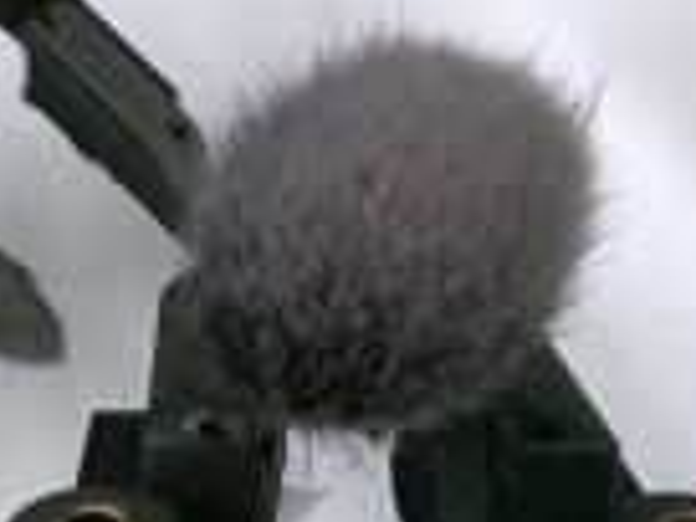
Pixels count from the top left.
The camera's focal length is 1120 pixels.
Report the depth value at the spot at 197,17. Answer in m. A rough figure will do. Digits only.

0.37

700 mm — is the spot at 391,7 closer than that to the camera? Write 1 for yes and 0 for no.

1

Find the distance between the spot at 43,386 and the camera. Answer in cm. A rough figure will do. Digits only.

29

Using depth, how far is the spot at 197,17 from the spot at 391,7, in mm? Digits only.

68

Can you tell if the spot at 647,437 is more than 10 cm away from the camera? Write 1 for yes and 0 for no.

1

